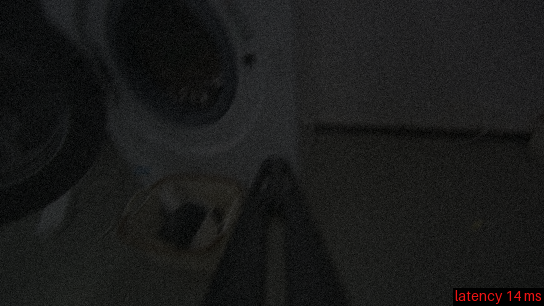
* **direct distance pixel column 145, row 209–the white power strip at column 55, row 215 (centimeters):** 47.8
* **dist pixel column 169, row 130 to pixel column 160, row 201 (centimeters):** 23.1
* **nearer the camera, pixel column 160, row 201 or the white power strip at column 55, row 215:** pixel column 160, row 201
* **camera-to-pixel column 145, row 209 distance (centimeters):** 61.2
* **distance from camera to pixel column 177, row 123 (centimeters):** 59.1
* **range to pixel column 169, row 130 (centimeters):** 60.9
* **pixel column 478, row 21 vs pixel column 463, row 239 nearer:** pixel column 463, row 239
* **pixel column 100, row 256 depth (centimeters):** 62.9
